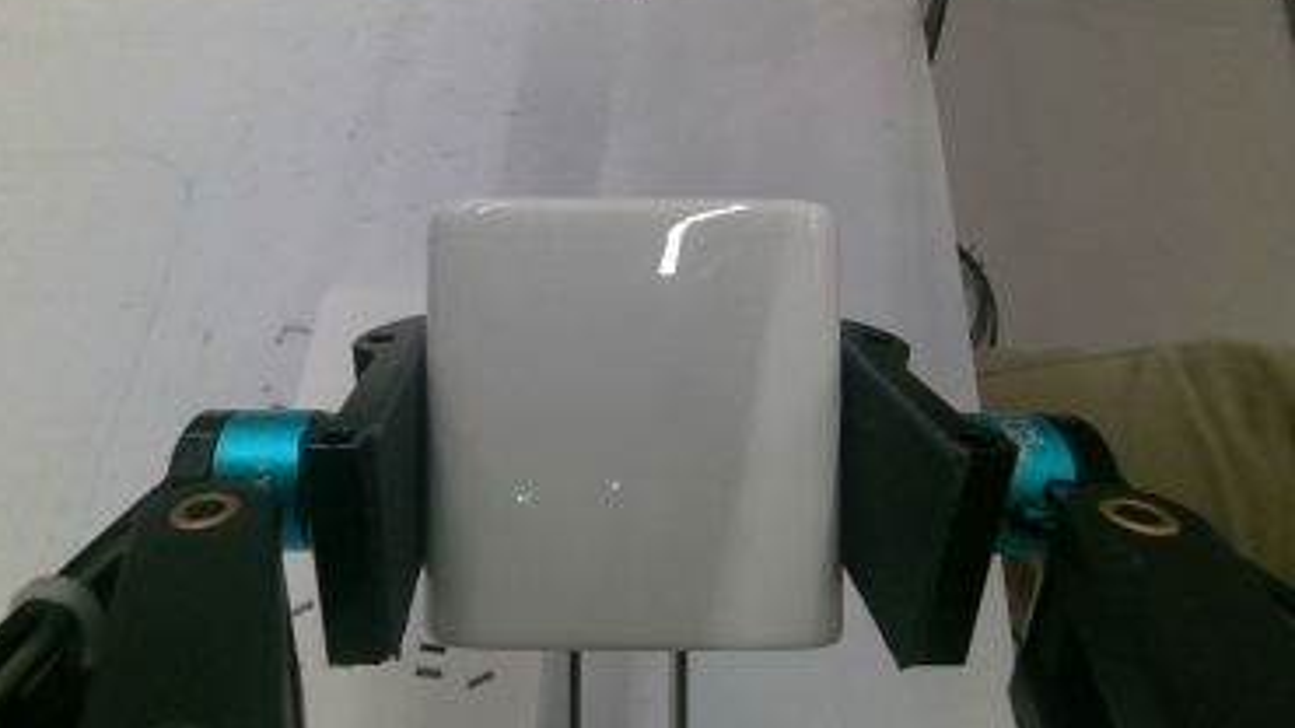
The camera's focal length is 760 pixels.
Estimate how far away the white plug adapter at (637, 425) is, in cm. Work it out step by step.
Actual size ≈ 4.1 cm
Edge pixels: (432, 425), (838, 425)
Apparent size = 838 - 432 = 406 px
Depth = focal length * actual size / apparent size = 760 * 4.1 / 406 = 7.7 cm
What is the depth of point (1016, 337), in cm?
94.6
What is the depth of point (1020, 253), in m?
0.994
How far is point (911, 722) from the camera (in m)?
0.212
